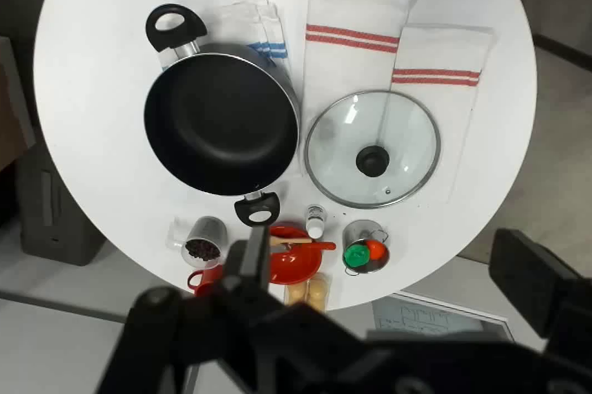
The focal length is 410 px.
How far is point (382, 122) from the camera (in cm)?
72.5
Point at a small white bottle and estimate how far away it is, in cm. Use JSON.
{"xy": [315, 223], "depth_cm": 80.1}
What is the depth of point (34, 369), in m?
1.159
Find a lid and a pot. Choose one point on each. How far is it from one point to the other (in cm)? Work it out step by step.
Lid: at (373, 149), depth ≈ 73.2 cm
Pot: at (221, 123), depth ≈ 73.4 cm
Difference across the image ≈ 27.8 cm
Depth difference = 73.4 - 73.2 = 0.2 cm
Distance = √(difference across the image² + depth difference²) = √(27.8² + 0.2²) = 27.8 cm
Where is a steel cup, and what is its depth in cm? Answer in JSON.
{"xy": [358, 231], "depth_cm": 85.1}
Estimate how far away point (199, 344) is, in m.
0.112
